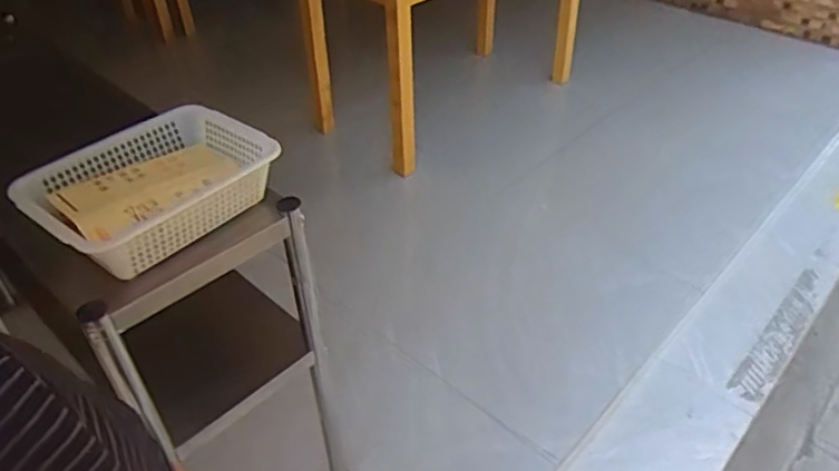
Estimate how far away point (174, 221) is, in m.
0.882
